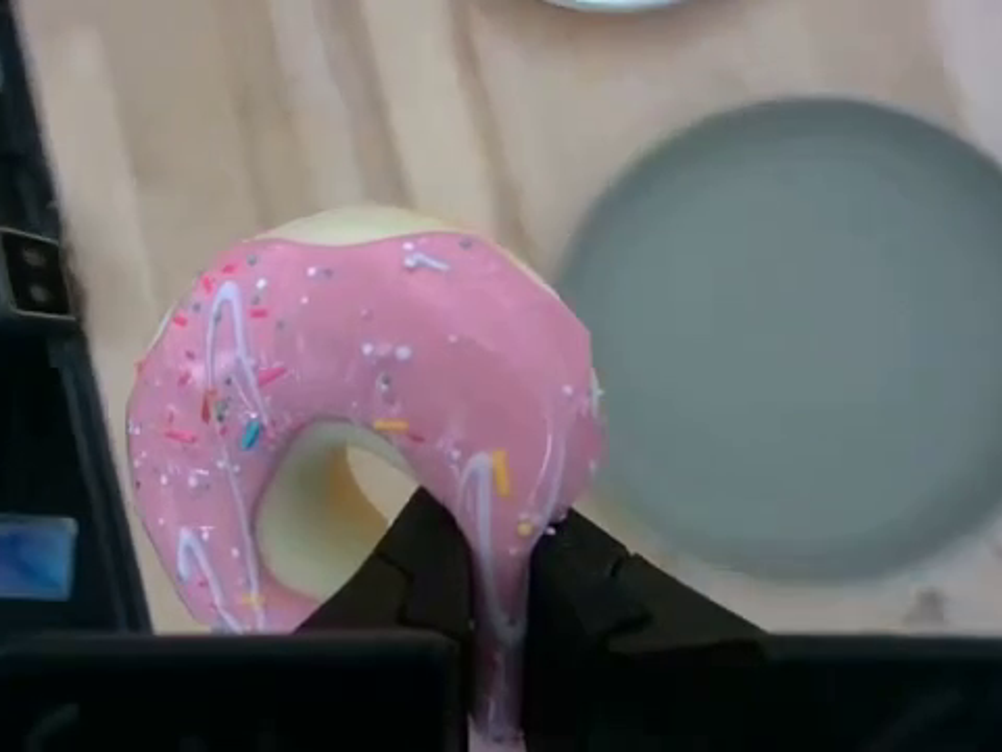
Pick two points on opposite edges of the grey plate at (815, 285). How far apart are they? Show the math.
Physical span ≈ 20.0 cm
Edge pixels: (773, 104), (879, 570)
Span in the image = √((879 − 773)² + (570 − 104)²) = 478 px
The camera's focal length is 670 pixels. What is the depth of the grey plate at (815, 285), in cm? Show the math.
Depth = focal length × physical span / span in the image = 670 × 20.0 / 478 = 28.0 cm
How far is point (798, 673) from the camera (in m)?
0.03
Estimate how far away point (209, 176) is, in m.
0.34
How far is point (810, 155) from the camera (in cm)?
28.3
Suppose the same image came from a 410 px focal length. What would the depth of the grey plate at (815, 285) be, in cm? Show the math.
Depth = focal length × physical span / span in the image = 410 × 20.0 / 478 = 17.2 cm
